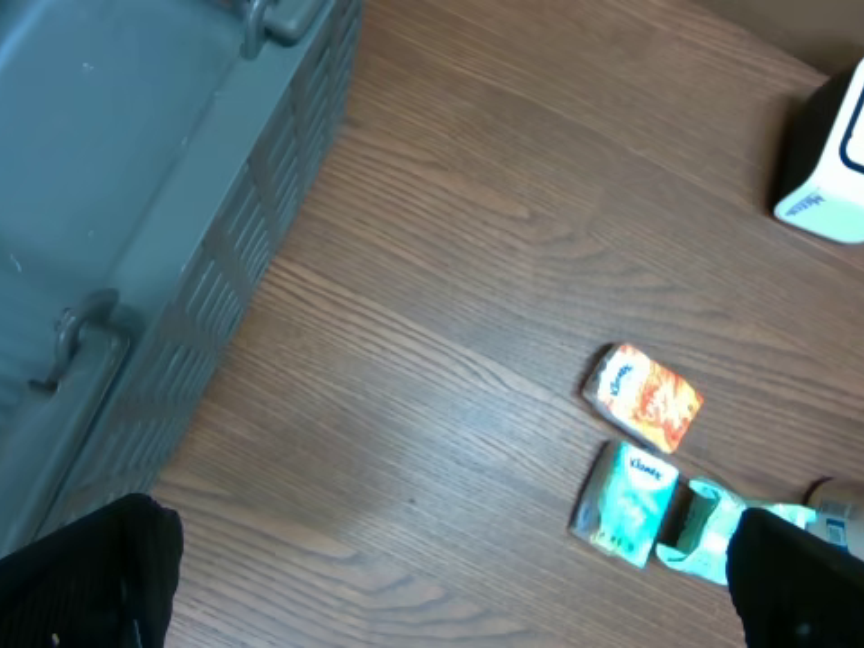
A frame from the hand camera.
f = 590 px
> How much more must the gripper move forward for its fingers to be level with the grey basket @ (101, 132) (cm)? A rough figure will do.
34
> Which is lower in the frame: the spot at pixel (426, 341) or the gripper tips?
the gripper tips
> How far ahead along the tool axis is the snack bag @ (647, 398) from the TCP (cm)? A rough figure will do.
29
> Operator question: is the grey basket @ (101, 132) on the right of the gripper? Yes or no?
no
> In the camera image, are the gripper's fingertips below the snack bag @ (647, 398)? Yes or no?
yes
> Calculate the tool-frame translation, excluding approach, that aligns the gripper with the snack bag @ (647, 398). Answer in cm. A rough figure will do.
right 14 and down 16
